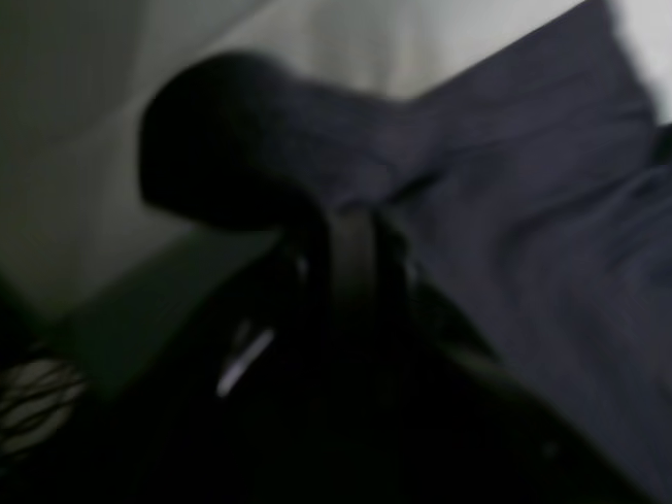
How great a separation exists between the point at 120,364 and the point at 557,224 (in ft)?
0.994

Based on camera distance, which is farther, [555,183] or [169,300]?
[555,183]

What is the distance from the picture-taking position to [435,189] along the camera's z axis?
0.353 meters

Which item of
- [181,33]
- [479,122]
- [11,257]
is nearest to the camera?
[11,257]

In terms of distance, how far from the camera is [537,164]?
404mm

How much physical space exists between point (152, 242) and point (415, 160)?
0.167 meters

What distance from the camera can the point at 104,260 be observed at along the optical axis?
0.269 metres

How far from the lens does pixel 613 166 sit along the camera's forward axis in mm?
445

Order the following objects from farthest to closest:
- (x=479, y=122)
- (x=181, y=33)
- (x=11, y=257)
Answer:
(x=479, y=122), (x=181, y=33), (x=11, y=257)

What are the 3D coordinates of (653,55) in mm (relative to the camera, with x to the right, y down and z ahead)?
(292, -181, 524)

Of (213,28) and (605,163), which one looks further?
(605,163)

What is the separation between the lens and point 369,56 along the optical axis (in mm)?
369

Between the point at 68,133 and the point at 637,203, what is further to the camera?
the point at 637,203

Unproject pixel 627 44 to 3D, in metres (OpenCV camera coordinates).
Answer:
(0.256, -0.182, 0.503)

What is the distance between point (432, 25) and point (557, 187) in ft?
0.477

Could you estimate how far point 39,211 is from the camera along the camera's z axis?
0.852ft

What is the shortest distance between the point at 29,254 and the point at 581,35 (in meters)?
0.442

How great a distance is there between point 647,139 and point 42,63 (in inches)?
17.80

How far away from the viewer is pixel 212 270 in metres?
0.281

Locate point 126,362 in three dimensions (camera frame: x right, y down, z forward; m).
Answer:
(-0.100, 0.053, 0.264)

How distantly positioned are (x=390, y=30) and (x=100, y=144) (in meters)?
0.207

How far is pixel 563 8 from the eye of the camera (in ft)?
1.551

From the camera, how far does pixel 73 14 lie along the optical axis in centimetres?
28.5
